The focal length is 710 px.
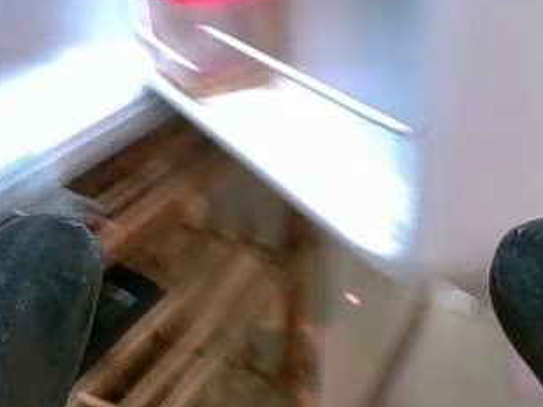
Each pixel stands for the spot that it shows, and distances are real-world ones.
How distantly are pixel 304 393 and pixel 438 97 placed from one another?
66.2 centimetres

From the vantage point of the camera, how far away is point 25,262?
8.0 cm

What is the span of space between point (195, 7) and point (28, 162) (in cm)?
14.2

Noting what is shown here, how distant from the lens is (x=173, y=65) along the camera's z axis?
46.8 cm

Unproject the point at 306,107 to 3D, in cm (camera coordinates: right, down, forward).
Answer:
(2.0, -5.7, 41.9)

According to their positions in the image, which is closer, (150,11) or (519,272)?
(519,272)

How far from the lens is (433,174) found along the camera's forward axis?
0.873ft

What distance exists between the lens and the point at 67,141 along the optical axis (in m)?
0.450

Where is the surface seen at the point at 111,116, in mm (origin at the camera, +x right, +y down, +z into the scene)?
(-108, -59, 474)

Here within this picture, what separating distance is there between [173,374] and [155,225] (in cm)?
17.3

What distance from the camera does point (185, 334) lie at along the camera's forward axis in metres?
0.637

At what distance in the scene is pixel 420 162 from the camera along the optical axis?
0.264 m

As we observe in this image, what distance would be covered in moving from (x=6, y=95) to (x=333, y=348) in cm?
51.5

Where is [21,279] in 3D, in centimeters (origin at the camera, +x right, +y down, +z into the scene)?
(-2.7, 0.8, 7.6)

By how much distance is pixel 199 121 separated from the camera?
443 millimetres

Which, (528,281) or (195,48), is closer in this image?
(528,281)

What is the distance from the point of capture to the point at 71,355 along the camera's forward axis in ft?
0.291

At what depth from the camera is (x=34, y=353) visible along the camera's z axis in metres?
0.075

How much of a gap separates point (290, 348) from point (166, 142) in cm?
36.3

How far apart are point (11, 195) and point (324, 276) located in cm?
43.2
